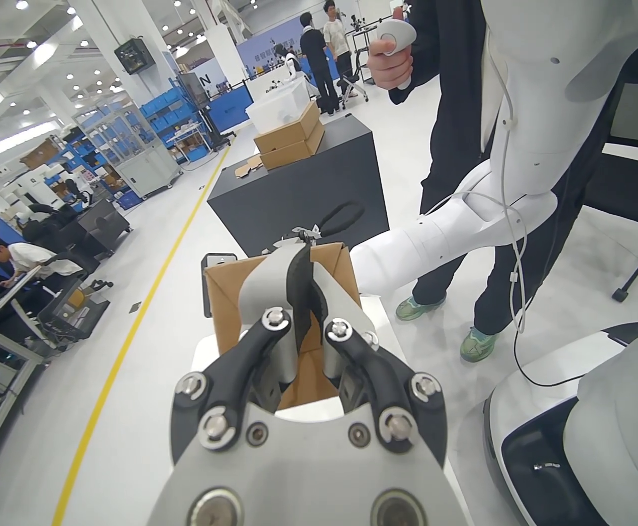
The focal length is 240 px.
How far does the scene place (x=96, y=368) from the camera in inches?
71.19

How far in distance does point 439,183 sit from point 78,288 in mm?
3350

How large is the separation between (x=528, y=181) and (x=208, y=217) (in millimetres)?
3351

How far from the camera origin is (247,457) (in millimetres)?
51

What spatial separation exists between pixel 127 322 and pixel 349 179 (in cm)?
238.7

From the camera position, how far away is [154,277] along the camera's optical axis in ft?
8.24

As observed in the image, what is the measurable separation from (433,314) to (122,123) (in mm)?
5895

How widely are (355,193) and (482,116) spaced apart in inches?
24.37

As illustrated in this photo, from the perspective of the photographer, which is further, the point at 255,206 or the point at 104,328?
the point at 104,328

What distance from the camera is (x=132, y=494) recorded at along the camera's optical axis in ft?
3.48

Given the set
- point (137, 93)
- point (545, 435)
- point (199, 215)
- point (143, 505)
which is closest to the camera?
point (545, 435)

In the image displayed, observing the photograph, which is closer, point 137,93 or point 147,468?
point 147,468

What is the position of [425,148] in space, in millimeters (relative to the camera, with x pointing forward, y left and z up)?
(2492, -1104, 1187)

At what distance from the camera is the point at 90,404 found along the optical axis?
5.120 ft

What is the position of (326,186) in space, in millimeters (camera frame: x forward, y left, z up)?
(1009, -33, 318)

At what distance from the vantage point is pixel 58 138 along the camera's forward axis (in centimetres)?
442.7

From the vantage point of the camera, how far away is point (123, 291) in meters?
2.56

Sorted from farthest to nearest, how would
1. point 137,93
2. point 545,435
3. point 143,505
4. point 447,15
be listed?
1. point 137,93
2. point 143,505
3. point 545,435
4. point 447,15

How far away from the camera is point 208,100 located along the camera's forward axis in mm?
5492

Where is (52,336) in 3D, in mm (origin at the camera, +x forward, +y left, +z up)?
(2076, 2605, -712)

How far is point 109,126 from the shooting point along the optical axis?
4.08 m

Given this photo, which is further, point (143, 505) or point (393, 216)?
point (393, 216)

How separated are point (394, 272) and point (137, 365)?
2118mm
